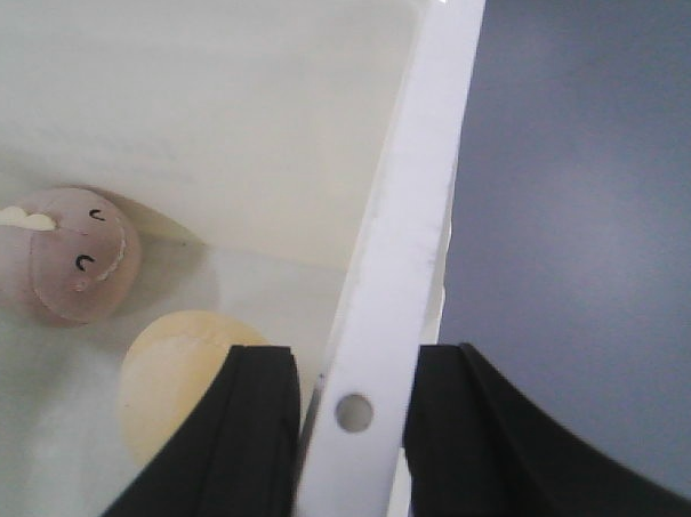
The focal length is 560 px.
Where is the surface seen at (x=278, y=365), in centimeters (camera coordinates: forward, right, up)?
(10.2, -1.2, -1.9)

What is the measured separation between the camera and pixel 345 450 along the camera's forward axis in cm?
8.6

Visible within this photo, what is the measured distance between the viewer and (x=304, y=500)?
8.3 centimetres

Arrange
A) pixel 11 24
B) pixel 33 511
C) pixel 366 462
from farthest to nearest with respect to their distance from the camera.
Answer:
pixel 33 511
pixel 11 24
pixel 366 462

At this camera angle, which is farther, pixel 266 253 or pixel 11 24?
pixel 266 253

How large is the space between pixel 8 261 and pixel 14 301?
25 mm

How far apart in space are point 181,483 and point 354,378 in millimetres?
30

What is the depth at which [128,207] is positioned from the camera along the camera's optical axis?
0.363 m

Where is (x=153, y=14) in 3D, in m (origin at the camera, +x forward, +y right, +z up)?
(0.183, -0.063, 0.080)

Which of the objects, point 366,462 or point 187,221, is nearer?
point 366,462

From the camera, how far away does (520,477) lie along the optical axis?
0.239ft

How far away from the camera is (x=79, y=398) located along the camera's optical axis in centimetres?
35.0

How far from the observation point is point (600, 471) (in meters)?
0.073

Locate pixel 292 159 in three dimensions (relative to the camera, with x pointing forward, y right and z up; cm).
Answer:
(26.4, -2.5, 4.7)

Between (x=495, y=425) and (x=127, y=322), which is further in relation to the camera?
(x=127, y=322)

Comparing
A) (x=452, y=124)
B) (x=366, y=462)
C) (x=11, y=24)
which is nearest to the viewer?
(x=366, y=462)

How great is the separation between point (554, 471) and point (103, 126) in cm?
27.0

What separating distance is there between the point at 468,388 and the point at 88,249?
0.294 metres

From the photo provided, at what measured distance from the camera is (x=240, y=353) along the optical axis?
0.107 m

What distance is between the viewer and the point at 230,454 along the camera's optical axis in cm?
8.0

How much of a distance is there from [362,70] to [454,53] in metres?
0.062

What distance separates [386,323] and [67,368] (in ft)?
1.054

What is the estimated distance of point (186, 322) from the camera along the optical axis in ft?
0.963
